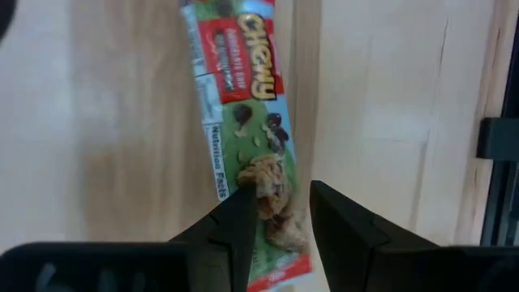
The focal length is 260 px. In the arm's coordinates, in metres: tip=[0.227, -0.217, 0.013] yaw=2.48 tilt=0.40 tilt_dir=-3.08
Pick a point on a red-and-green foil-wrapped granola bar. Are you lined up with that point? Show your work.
Red-and-green foil-wrapped granola bar: pixel (246, 154)
Going straight down, the gripper lands at: (285, 194)
Gap right in the picture ≈ -0.016 m
Gap up in the picture ≈ 0.018 m
Picture right, in the arm's axes = (cos(yaw), sin(yaw)) = (cos(2.48), sin(2.48)) = (-0.789, 0.614)
Picture up, in the arm's axes = (-sin(yaw), cos(yaw)) = (-0.614, -0.789)
Move = gap right × picture right + gap up × picture up = -0.016 × (-0.789, 0.614) + 0.018 × (-0.614, -0.789) = (0.002, -0.024) m
New position = tip + move = (0.227, -0.217) + (0.002, -0.024) = (0.229, -0.241) m
Distance to move = √(0.002² + (-0.024)²) = 0.024 m
Lined up (within 0.02 m)? 0.024 ≥ 0.02, so no
